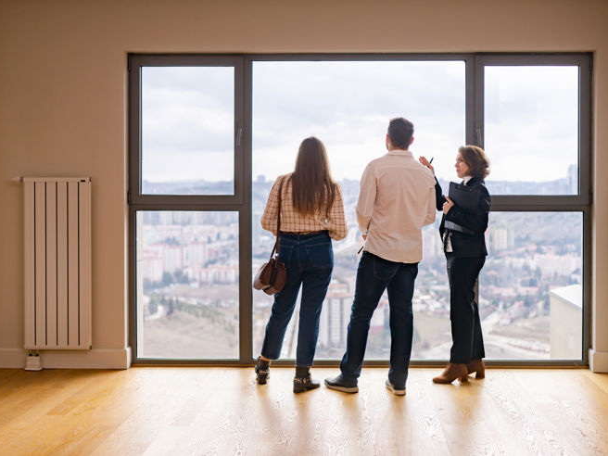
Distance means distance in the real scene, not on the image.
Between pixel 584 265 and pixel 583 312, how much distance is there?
0.31 meters

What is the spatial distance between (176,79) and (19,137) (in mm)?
1078

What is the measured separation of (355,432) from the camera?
9.06 ft

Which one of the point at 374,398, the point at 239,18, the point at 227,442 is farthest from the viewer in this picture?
the point at 239,18

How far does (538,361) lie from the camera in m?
3.94

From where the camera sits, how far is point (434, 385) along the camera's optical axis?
355 centimetres

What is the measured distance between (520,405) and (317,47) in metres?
2.43

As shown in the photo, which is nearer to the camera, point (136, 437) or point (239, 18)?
point (136, 437)

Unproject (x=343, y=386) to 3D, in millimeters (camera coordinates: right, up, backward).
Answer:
(219, -880, -3402)

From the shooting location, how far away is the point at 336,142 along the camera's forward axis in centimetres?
399

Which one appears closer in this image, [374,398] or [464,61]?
[374,398]

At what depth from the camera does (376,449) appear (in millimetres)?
2565

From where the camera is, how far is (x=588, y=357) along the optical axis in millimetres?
3907

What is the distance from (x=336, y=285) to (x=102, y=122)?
1844 mm

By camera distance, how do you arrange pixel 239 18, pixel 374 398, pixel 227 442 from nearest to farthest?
pixel 227 442 → pixel 374 398 → pixel 239 18

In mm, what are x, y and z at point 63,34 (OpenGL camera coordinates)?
(-1549, 1245, -3940)

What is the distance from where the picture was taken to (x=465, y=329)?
3534 millimetres

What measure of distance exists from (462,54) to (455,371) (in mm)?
2004

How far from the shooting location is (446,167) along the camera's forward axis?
3.97 metres

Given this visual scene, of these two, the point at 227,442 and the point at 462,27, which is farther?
the point at 462,27

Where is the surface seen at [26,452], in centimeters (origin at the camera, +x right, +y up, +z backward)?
(-115, -93, -254)

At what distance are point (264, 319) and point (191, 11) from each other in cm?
205

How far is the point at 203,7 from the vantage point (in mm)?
3916
